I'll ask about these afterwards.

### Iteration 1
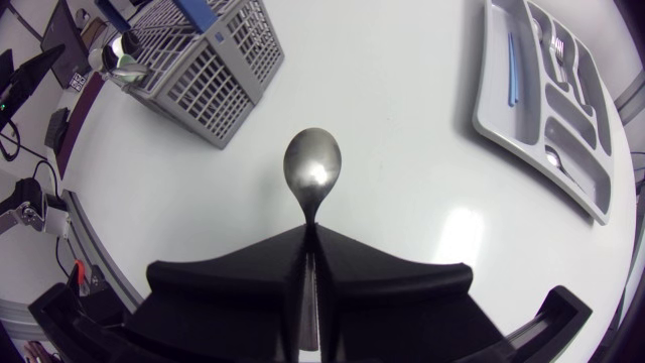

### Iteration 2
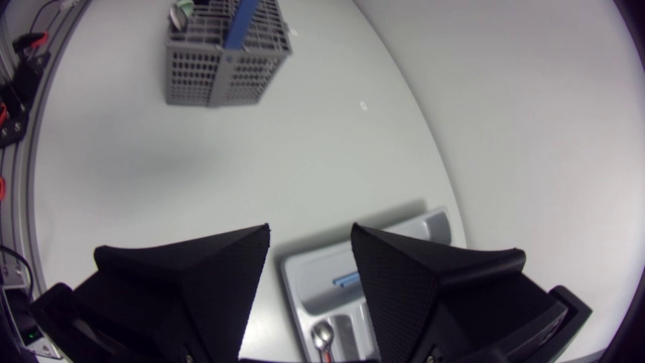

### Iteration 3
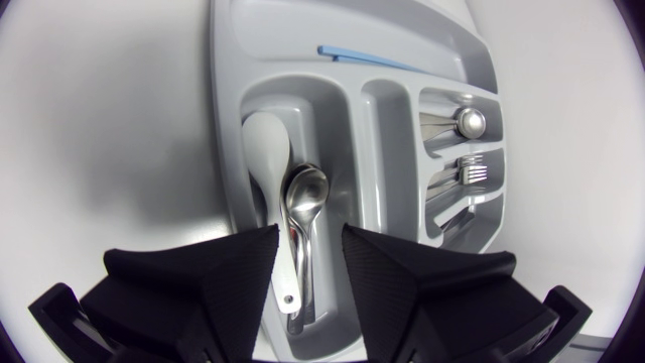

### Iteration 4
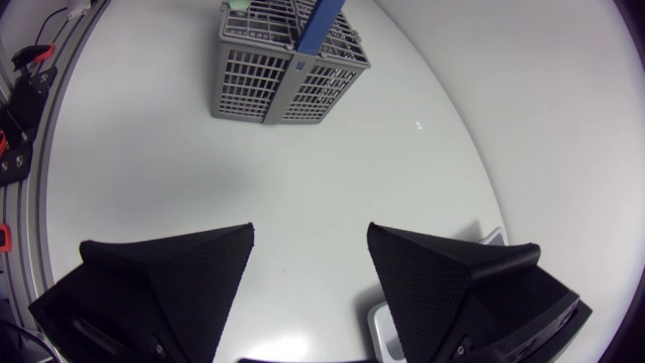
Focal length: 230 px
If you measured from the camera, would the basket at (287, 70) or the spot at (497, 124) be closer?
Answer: basket at (287, 70)
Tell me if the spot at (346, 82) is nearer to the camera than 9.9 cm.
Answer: Nope
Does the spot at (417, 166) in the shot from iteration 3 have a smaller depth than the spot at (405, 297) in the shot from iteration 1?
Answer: Nope
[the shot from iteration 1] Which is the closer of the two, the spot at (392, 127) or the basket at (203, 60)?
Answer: basket at (203, 60)
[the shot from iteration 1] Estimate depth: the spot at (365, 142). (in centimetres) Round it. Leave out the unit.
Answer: 21
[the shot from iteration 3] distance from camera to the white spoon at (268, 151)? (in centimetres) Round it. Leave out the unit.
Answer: 12
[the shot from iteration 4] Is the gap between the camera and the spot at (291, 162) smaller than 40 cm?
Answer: Yep
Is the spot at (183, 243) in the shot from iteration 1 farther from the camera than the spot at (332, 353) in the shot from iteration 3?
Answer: Yep
